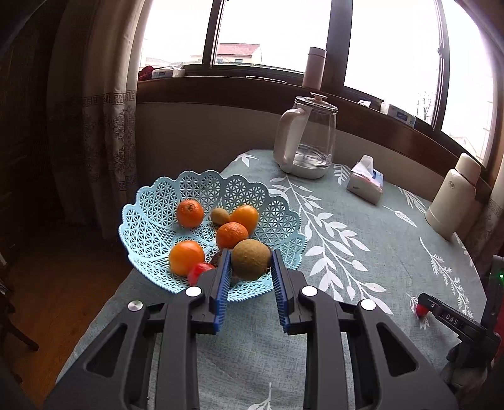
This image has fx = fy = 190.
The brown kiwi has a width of 0.023 meters.
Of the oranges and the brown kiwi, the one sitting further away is the oranges.
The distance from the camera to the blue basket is 0.231 meters.
